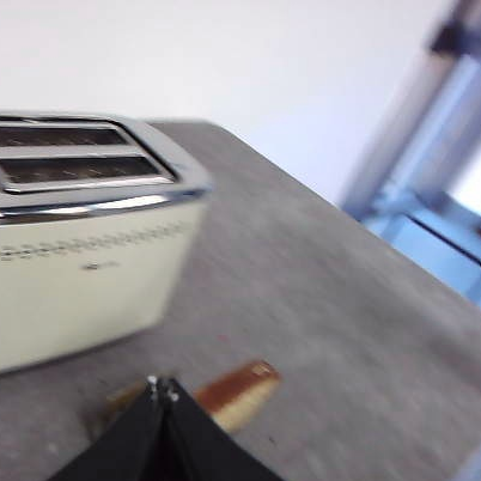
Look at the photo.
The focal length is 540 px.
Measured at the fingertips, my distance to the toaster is 26cm.
